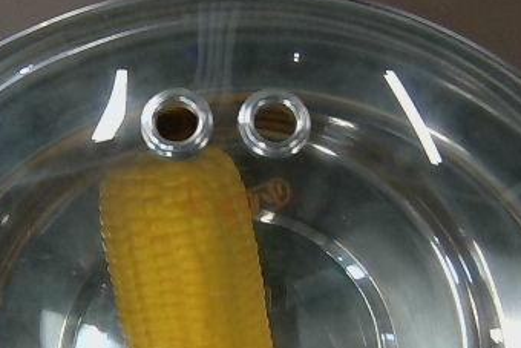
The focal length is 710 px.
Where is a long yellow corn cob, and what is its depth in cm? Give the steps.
Location: (181, 252)
Edge pixels: (113, 281), (257, 250)
Size in the image = sqrt((257 - 113)**2 + (281 - 250)**2) = 147 px
Physical size ~ 4.9 cm
Depth = focal length * physical size / size in the image = 710 * 4.9 / 147 = 23.7 cm
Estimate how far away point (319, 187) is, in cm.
25.7
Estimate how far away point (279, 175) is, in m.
0.252
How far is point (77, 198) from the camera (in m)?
0.226
